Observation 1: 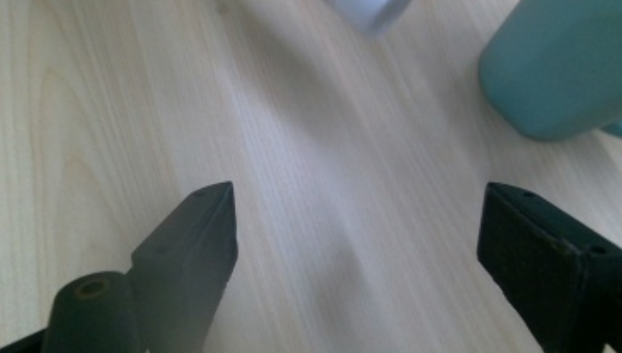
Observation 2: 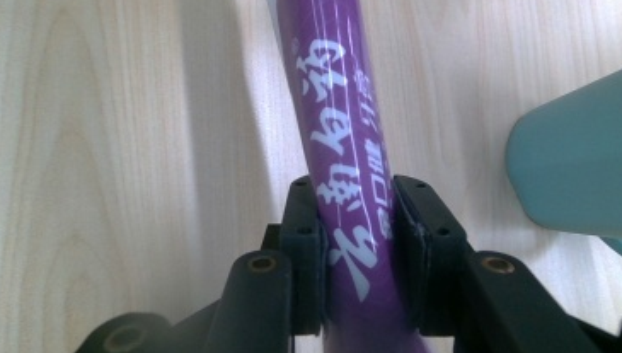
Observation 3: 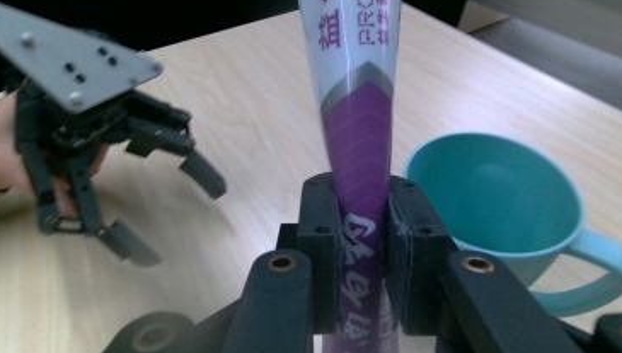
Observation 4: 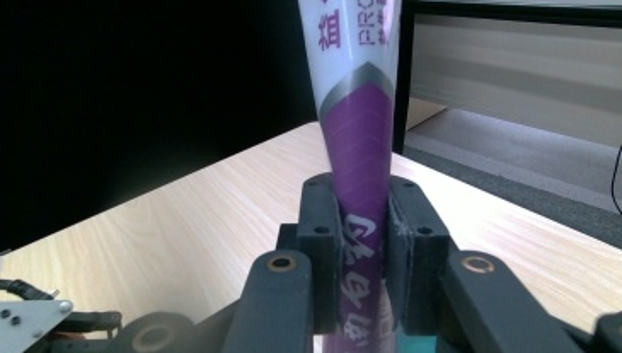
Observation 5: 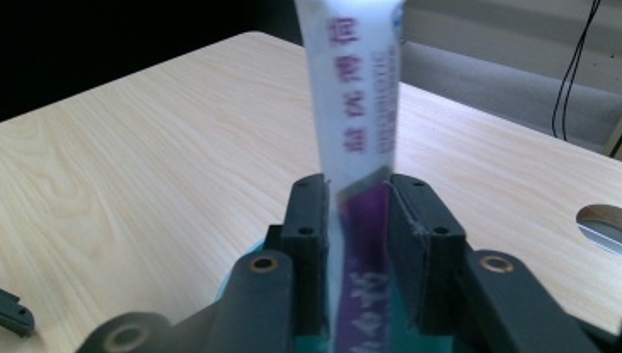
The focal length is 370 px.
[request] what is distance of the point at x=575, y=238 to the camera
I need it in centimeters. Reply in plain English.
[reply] The point at x=575, y=238 sits 25.2 cm from the camera.
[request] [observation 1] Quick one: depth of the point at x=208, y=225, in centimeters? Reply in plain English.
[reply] The estimated depth of the point at x=208, y=225 from the camera is 8.1 cm.
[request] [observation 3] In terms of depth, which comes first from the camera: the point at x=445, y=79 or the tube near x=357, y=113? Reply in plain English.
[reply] Of the point at x=445, y=79 and the tube near x=357, y=113, nearest the camera position is the tube near x=357, y=113.
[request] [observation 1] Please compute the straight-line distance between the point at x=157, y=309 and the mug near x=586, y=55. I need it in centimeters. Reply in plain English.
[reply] The distance separating the point at x=157, y=309 and the mug near x=586, y=55 is roughly 17.0 cm.
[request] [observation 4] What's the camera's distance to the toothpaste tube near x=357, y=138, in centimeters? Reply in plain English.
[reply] Seen from the camera, the toothpaste tube near x=357, y=138 lies at a depth of 8.3 cm.
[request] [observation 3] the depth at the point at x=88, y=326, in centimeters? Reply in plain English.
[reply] The depth at the point at x=88, y=326 is 25.4 cm.
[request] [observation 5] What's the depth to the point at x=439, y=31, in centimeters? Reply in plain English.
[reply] Seen from the camera, the point at x=439, y=31 lies at a depth of 146.8 cm.
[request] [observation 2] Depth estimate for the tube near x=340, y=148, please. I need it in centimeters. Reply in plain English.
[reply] The camera is separated from the tube near x=340, y=148 by 8.1 cm.
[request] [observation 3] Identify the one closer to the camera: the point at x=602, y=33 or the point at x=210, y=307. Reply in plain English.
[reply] The point at x=602, y=33 and the point at x=210, y=307 differ in depth, and the closer of them is the point at x=210, y=307.
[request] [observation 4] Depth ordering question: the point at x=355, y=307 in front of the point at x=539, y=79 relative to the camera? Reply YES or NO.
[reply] YES
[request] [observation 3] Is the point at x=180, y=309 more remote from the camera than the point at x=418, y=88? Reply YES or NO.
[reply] NO
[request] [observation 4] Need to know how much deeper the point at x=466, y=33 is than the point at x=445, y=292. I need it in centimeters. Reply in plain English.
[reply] The extra depth of the point at x=466, y=33 over the point at x=445, y=292 is 138.2 cm.
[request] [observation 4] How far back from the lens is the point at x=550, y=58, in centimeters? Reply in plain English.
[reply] The estimated depth of the point at x=550, y=58 from the camera is 125.2 cm.
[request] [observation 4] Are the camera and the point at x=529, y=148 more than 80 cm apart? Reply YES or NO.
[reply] YES
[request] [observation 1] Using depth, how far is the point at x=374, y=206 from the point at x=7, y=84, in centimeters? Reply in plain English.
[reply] The direct distance between the point at x=374, y=206 and the point at x=7, y=84 works out to 16.6 cm.
